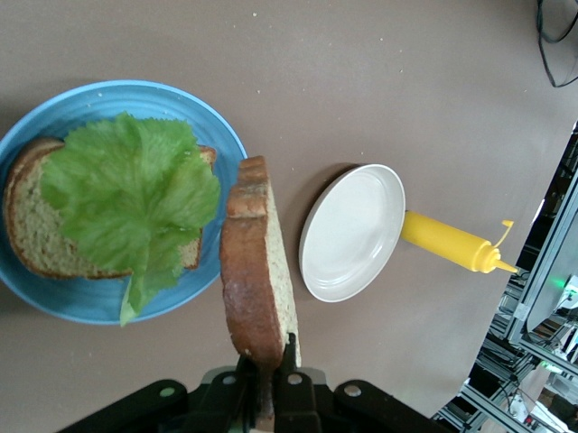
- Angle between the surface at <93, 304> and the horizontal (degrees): 33
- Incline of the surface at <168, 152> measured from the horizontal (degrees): 7
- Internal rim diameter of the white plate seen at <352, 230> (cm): 19
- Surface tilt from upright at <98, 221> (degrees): 61
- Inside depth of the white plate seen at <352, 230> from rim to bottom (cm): 2
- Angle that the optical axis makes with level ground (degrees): 45
